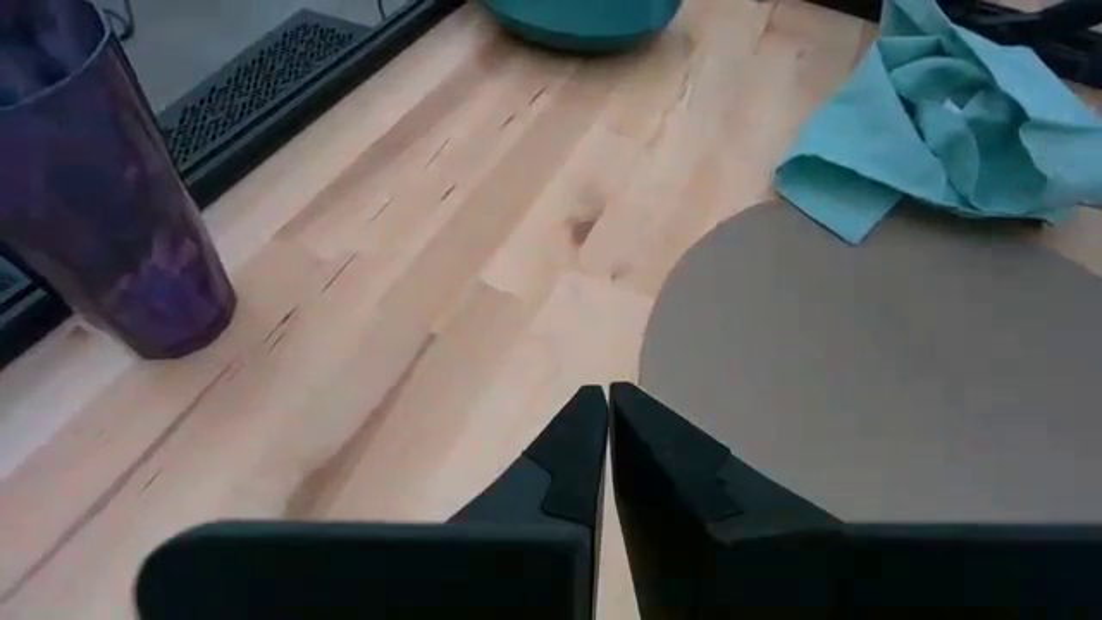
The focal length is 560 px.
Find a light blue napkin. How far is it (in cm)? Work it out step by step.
Position in the image: (954, 128)
Edge pixels: (845, 84), (1054, 221)
Span in the image = √((1054 − 845)² + (221 − 84)²) = 250 px
Actual span ≈ 18.8 cm
Distance from the camera = focal length × actual span / span in the image = 560 × 18.8 / 250 = 42.1 cm
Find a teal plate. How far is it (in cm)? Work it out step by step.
Position in the image: (594, 33)
Edge pixels: (503, 26), (665, 26)
Span in the image = 665 − 503 = 162 px
Actual span ≈ 14.2 cm
Distance from the camera = focal length × actual span / span in the image = 560 × 14.2 / 162 = 49.1 cm
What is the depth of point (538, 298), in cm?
34.2
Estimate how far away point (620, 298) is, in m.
0.348
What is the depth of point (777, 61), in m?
0.521
